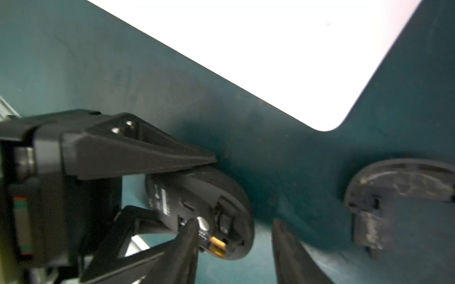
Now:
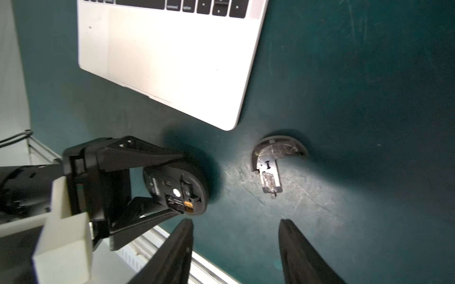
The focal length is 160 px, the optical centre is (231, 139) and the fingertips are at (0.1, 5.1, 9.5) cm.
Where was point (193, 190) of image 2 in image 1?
[234, 226]
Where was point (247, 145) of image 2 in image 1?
[343, 162]
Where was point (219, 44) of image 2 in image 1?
out of view
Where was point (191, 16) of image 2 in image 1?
out of view
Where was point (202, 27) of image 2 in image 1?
out of view
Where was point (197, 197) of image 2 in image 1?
[239, 238]
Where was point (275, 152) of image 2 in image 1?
[401, 185]
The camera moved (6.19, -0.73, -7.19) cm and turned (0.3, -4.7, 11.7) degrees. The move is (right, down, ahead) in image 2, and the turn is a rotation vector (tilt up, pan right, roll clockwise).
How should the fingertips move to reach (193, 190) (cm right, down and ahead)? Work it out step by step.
Match in image 1: (234, 226)
Lens distortion: small
Without the rotation = (234, 226) rotated by (-0.3, 4.7, -11.7) degrees = (265, 224)
Disparity in x = 265 - 193 = 72 px
Pixels from centre = 265 - 231 = 34 px
Depth = (focal length * move right - pixels from centre * move ahead) / disparity = (160 * 6.19 - 34 * (-7.19)) / 72 = (990.4 - (-244.46)) / 72 = 1234.86 / 72 = 17.2 cm
Right of the camera: about -4.1 cm
Down from the camera: about 5.1 cm
Offset = (right, down, depth) - fingertips = (-4.1, 5.1, 17.2) - (0.1, 5.1, 9.5) = (-4.2, 0.0, 7.7) cm
If I closed now, would that point be between the fingertips? no
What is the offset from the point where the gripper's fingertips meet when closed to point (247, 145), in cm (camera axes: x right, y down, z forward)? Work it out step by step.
Match in image 1: (343, 162)
Lens distortion: small
Without the rotation = (343, 162) rotated by (-0.3, 4.7, -11.7) degrees = (366, 138)
Disparity in x = 366 - 247 = 119 px
Pixels from centre = 366 - 231 = 135 px
Depth = (focal length * move right - pixels from centre * move ahead) / disparity = (160 * 6.19 - 135 * (-7.19)) / 119 = (990.4 - (-970.65)) / 119 = 1961.05 / 119 = 16.5 cm
Right of the camera = (x - centre x) * depth / focal length = (247 - 231) * 16.5 / 160 = 1.6 cm
Down from the camera = (y - centre y) * depth / focal length = (145 - 139) * 16.5 / 160 = 0.6 cm
Offset = (right, down, depth) - fingertips = (1.6, 0.6, 16.5) - (0.1, 5.1, 9.5) = (1.5, -4.5, 7.0) cm
If I closed now, would that point be between the fingertips? no
